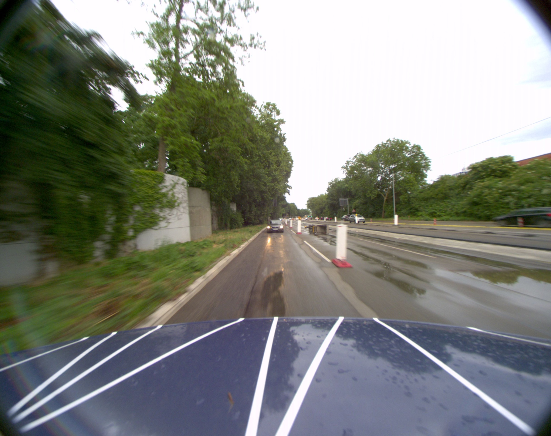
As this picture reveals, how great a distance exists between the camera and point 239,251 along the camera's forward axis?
9.32 meters

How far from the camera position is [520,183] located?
2029 centimetres

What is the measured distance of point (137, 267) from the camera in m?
5.44

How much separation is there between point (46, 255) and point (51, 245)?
277mm

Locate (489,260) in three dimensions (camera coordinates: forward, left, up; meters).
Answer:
(6.30, -6.93, -1.30)

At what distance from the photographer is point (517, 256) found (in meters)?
6.65

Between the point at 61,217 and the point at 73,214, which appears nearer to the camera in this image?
the point at 61,217

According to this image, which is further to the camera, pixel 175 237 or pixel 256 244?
pixel 256 244

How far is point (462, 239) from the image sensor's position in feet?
33.5

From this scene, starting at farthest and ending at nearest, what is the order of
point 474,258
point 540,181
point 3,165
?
point 540,181 → point 474,258 → point 3,165

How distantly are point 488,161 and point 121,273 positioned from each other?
38.4m

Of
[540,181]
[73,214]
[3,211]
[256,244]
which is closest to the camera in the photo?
[3,211]

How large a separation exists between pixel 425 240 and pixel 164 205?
575 inches

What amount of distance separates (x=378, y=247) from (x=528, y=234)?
9.25 meters

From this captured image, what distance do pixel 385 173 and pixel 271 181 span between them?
28473 mm

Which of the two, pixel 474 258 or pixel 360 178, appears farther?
pixel 360 178

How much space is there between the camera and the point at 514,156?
24626 mm

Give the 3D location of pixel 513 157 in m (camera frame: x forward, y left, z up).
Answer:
(24.48, -30.01, 7.89)

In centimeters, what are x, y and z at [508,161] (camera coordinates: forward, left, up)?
(2449, -2936, 743)

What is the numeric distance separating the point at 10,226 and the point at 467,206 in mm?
36287

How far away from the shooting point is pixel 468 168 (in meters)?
27.4

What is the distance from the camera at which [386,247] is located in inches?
366

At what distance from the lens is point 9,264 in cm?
454
